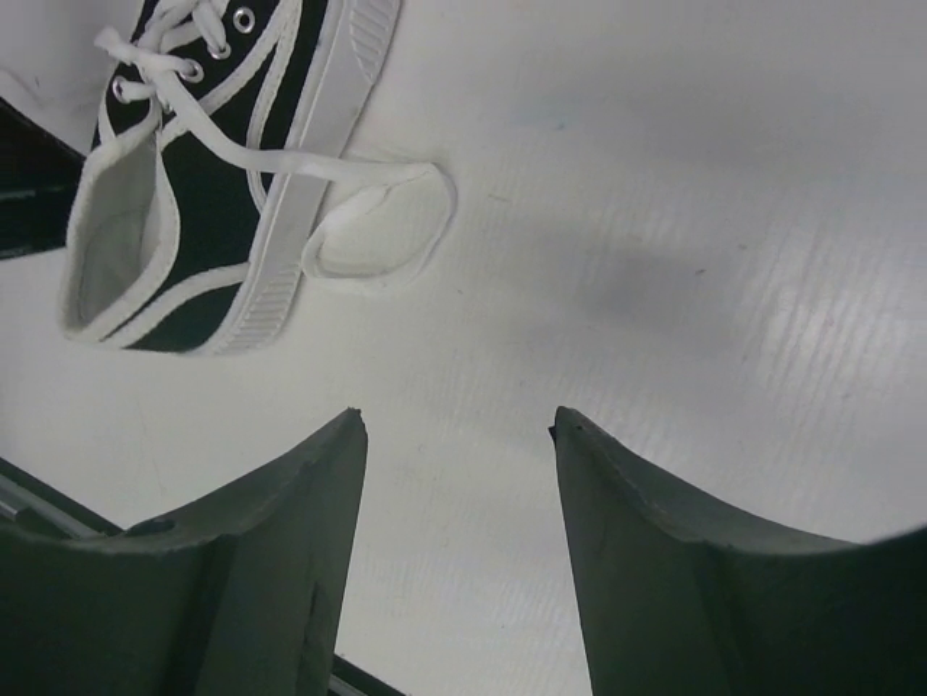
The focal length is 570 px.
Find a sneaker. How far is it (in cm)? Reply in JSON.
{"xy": [229, 109], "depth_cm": 21.5}
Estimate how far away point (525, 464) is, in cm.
25.3
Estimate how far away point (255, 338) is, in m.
0.276
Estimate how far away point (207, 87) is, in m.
0.211
